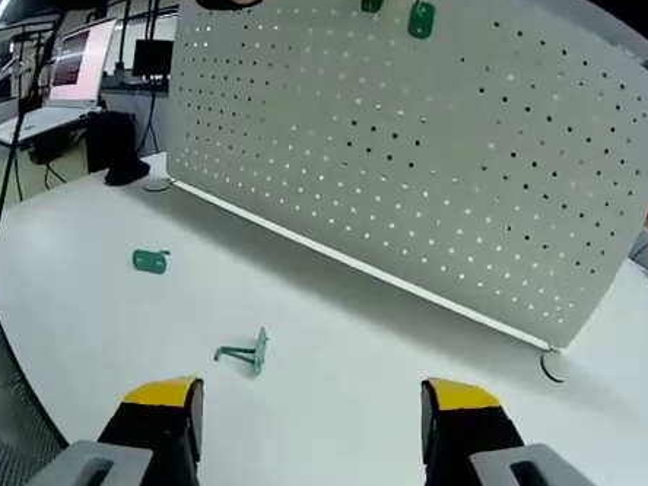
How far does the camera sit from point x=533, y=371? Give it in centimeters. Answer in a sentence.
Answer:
Point x=533, y=371 sits 28.8 centimeters from the camera.
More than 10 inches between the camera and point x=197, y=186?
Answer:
yes
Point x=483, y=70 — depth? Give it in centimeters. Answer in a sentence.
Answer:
Point x=483, y=70 lies at roughly 24.6 centimeters from the camera.
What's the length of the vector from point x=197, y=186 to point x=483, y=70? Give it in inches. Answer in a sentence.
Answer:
In the real scene, point x=197, y=186 and point x=483, y=70 are separated by 18.0 inches, point to point.
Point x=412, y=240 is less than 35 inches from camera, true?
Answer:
yes
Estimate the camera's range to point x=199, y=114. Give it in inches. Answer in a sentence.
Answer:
The distance from the camera to point x=199, y=114 is 17.0 inches.
